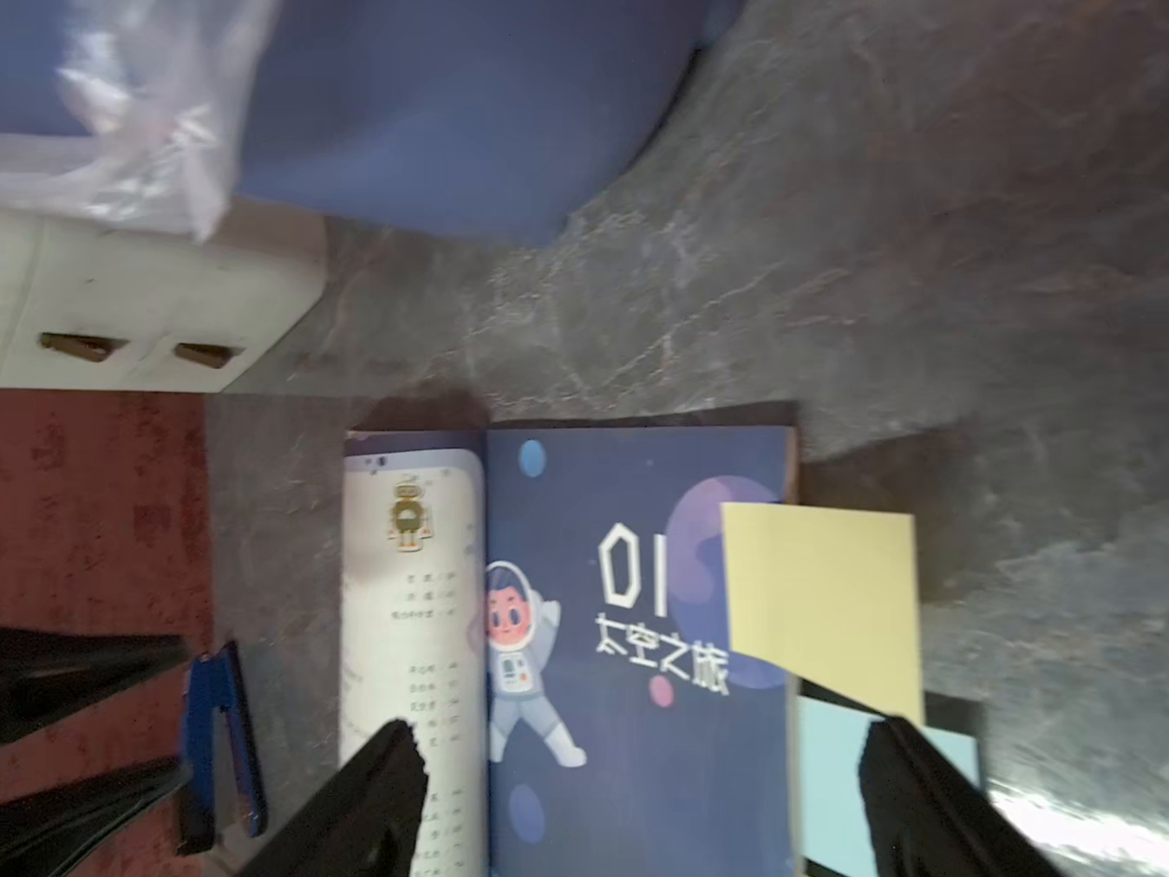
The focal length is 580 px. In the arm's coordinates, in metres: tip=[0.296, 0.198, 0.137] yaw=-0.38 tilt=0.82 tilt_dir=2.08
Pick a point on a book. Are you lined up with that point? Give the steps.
Book: at (533, 580)
Going straight down, the gripper lands at: (861, 608)
Gap right in the image ≈ -0.169 m
Gap up in the image ≈ -0.021 m (measured in the arm's xy plane; from this camera angle, the point appears above the landing spot)
Image right, in the arm's axes = (cos(yaw), sin(yaw)) = (cos(-0.38), sin(-0.38)) = (0.929, -0.371)
Image up, in the arm's axes = (-sin(yaw), cos(yaw)) = (0.371, 0.929)
Move = gap right × image right + gap up × image up = -0.169 × (0.929, -0.371) + (-0.021) × (0.371, 0.929) = (-0.165, 0.043) m
New position = tip + move = (0.296, 0.198) + (-0.165, 0.043) = (0.131, 0.241) m
Length of the move = √((-0.165)² + 0.043²) = 0.171 m
Lined up (within 0.02 m)? 0.171 ≥ 0.02, so no
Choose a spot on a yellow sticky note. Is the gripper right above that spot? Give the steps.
Yellow sticky note: at (822, 570)
Going straight down, the gripper lands at: (861, 608)
Gap right in the image ≈ -0.014 m
Gap up in the image ≈ 0.007 m
Image right, in the arm's axes = (cos(yaw), sin(yaw)) = (cos(-0.38), sin(-0.38)) = (0.929, -0.371)
Image up, in the arm's axes = (-sin(yaw), cos(yaw)) = (0.371, 0.929)
Move = gap right × image right + gap up × image up = -0.014 × (0.929, -0.371) + 0.007 × (0.371, 0.929) = (-0.010, 0.012) m
New position = tip + move = (0.296, 0.198) + (-0.010, 0.012) = (0.286, 0.210) m
Length of the move = √((-0.010)² + 0.012²) = 0.016 m
Lined up (within 0.02 m)? 0.016 < 0.02, so yes
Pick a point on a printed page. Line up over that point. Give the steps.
Printed page: at (412, 537)
Going straight down, the gripper lands at: (861, 608)
Gap right in the image ≈ -0.225 m
Gap up in the image ≈ -0.003 m
Image right, in the arm's axes = (cos(yaw), sin(yaw)) = (cos(-0.38), sin(-0.38)) = (0.929, -0.371)
Image up, in the arm's axes = (-sin(yaw), cos(yaw)) = (0.371, 0.929)
Move = gap right × image right + gap up × image up = -0.225 × (0.929, -0.371) + (-0.003) × (0.371, 0.929) = (-0.210, 0.081) m
New position = tip + move = (0.296, 0.198) + (-0.210, 0.081) = (0.086, 0.279) m
Length of the move = √((-0.210)² + 0.081²) = 0.225 m
Lined up before the move (within 0.02 m)? 0.225 ≥ 0.02, so no
